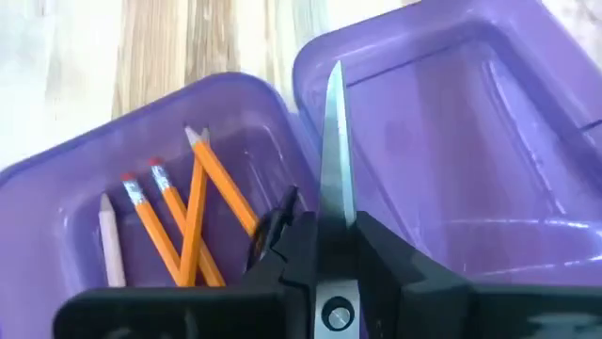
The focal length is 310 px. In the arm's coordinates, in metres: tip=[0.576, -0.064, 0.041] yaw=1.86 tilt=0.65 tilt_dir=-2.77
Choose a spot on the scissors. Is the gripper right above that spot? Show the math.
Scissors: pixel (335, 141)
Where the gripper would land: (331, 223)
Error right in the picture ≈ 0.001 m
Error up in the picture ≈ 0.022 m
Picture right, in the arm's axes = (cos(yaw), sin(yaw)) = (cos(1.86), sin(1.86)) = (-0.285, 0.958)
Picture up, in the arm's axes = (-sin(yaw), cos(yaw)) = (-0.958, -0.285)
Move = error right * picture right + error up * picture up = 0.001 * (-0.285, 0.958) + 0.022 * (-0.958, -0.285) = (-0.021, -0.005) m
Goal = tip + move = (0.576, -0.064) + (-0.021, -0.005) = (0.555, -0.069) m
Length of the move = sqrt((-0.021)^2 + (-0.005)^2) = 0.022 m
Lined up (within 0.02 m)? 0.022 >= 0.02, so no
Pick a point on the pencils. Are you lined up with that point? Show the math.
Pencils: pixel (179, 221)
Where the gripper would land: (331, 223)
Error right in the picture ≈ -0.074 m
Error up in the picture ≈ 0.005 m
Picture right, in the arm's axes = (cos(yaw), sin(yaw)) = (cos(1.86), sin(1.86)) = (-0.285, 0.958)
Picture up, in the arm's axes = (-sin(yaw), cos(yaw)) = (-0.958, -0.285)
Move = error right * picture right + error up * picture up = -0.074 * (-0.285, 0.958) + 0.005 * (-0.958, -0.285) = (0.016, -0.072) m
Goal = tip + move = (0.576, -0.064) + (0.016, -0.072) = (0.592, -0.136) m
Length of the move = sqrt(0.016^2 + (-0.072)^2) = 0.074 m
Lined up (within 0.02 m)? 0.074 >= 0.02, so no
